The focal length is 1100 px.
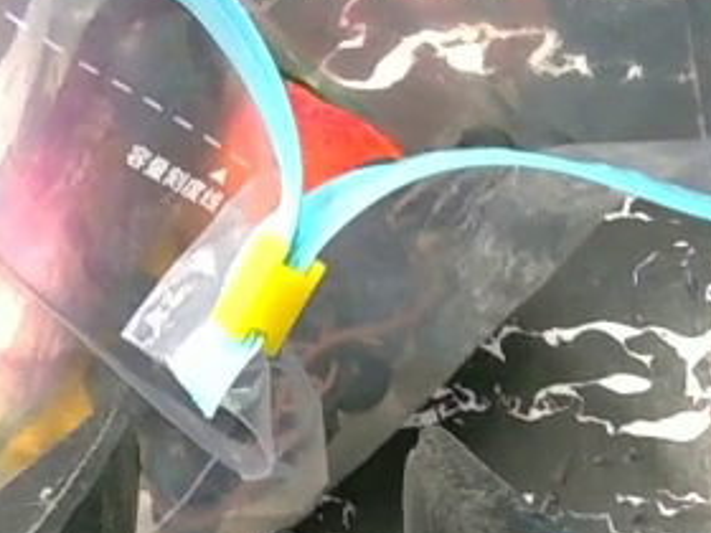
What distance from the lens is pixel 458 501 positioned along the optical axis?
0.372 feet

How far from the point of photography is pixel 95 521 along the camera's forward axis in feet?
0.382

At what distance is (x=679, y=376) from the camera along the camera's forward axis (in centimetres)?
34.3

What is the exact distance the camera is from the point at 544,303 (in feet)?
1.183

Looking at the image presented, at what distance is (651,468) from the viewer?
0.330 m

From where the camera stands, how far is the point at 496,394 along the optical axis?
34.8 cm
